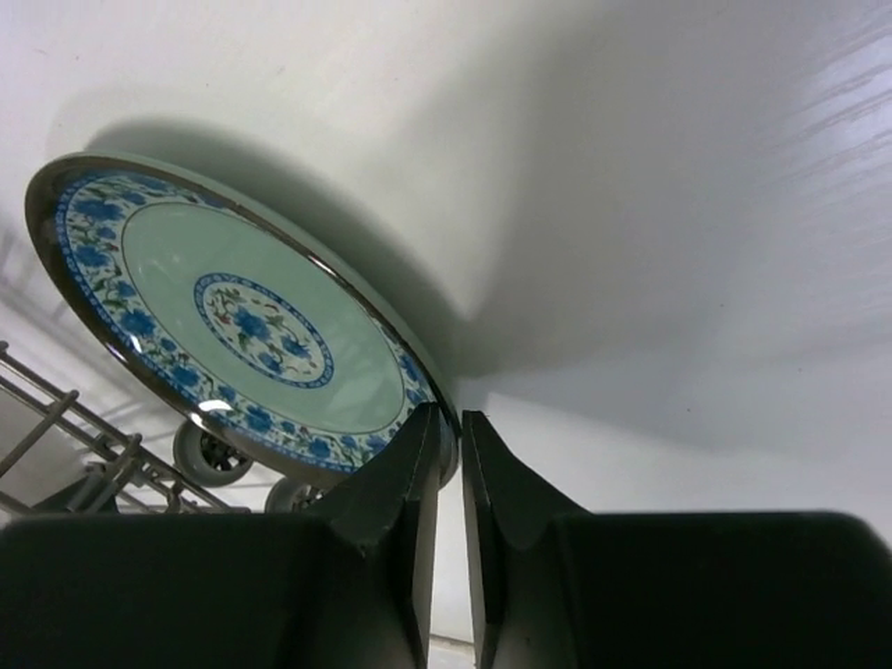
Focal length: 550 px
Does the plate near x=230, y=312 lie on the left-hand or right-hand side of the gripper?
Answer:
Left.
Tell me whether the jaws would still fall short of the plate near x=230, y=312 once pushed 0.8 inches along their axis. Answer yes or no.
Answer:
Yes.
